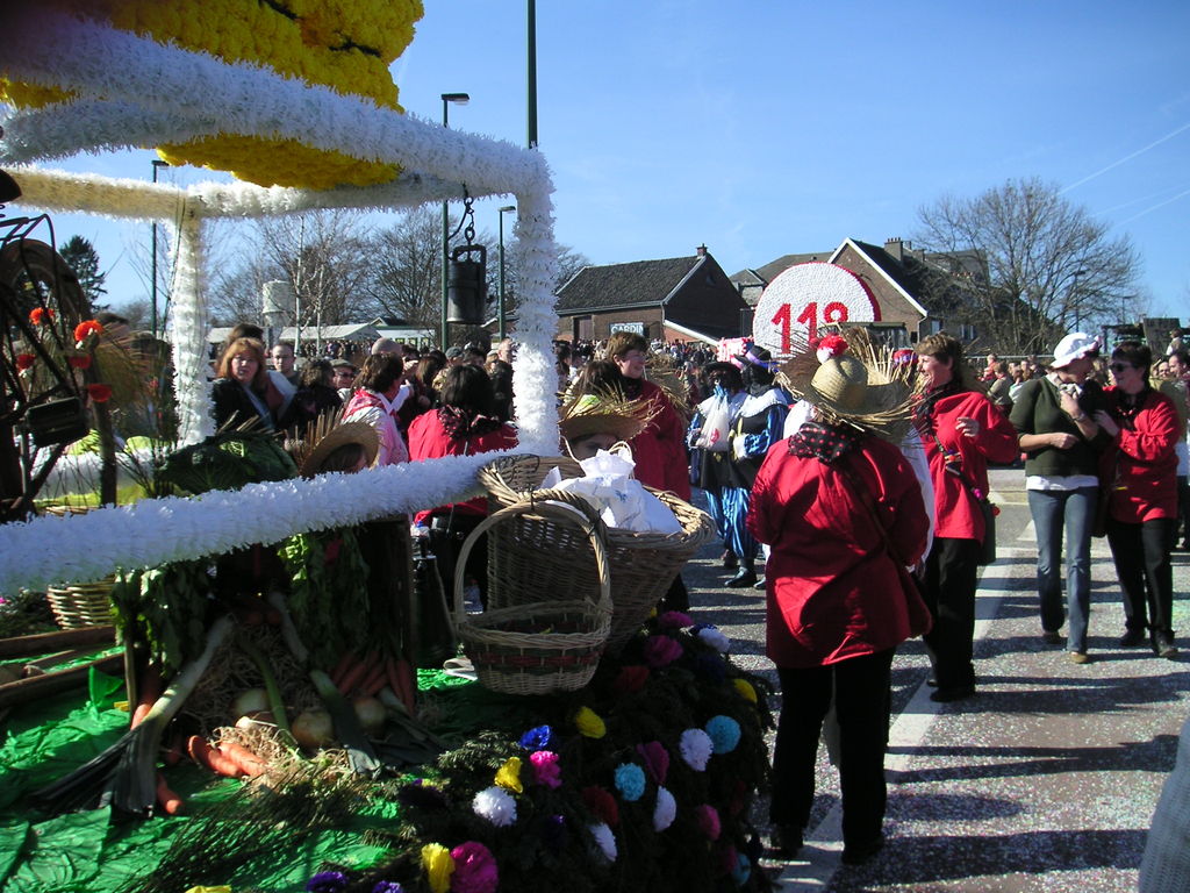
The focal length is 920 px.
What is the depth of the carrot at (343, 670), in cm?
245.9
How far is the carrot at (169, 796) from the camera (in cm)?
198.5
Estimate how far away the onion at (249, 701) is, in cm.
224.8
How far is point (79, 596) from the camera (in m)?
2.896
